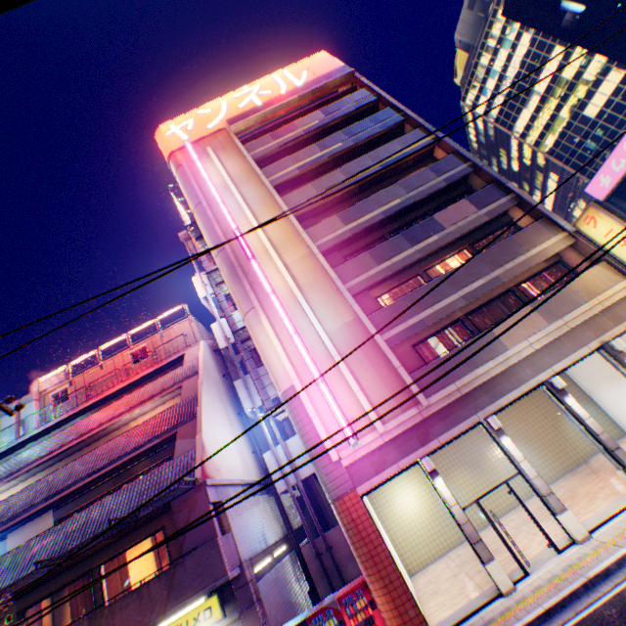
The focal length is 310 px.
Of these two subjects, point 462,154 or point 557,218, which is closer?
point 557,218

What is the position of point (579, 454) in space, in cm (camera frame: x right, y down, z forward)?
(1433, 760, 1683)

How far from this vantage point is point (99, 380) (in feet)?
69.7

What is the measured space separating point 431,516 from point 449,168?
19.0m

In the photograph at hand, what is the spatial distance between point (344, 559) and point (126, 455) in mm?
11125

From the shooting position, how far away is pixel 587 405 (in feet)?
58.5

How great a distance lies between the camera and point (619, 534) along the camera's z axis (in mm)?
8945

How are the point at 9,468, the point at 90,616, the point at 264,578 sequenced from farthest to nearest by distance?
the point at 9,468, the point at 264,578, the point at 90,616

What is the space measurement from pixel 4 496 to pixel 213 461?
48.1ft

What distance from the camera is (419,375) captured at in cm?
1259

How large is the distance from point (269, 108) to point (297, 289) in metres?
15.7

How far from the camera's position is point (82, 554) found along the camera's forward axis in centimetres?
1134

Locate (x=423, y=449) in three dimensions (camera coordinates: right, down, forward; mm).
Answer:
(4048, 5020, 11516)

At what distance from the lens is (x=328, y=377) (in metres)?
13.3

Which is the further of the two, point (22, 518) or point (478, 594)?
point (22, 518)

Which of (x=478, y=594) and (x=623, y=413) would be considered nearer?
(x=478, y=594)

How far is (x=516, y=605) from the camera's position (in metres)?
8.64

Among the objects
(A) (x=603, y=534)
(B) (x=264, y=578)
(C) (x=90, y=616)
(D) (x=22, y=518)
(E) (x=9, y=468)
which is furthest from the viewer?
(E) (x=9, y=468)

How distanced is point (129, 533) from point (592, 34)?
220 ft

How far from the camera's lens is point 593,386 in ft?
57.3

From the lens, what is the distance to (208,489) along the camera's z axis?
11406 millimetres

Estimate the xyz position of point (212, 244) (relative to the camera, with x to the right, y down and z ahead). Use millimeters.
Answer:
(-5841, -4017, 18234)

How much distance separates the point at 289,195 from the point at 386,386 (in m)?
12.5
